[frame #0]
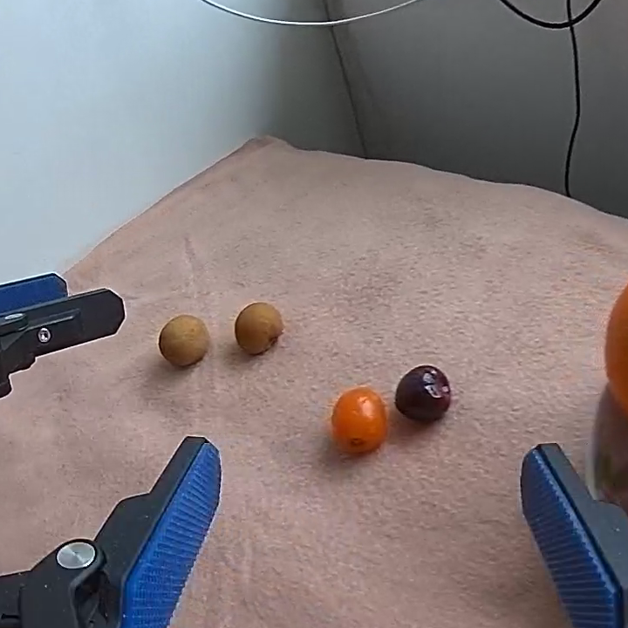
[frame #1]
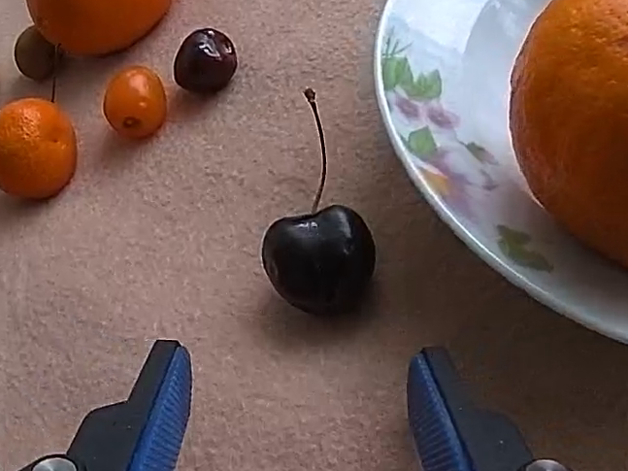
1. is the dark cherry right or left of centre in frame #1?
left
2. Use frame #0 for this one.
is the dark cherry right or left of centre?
right
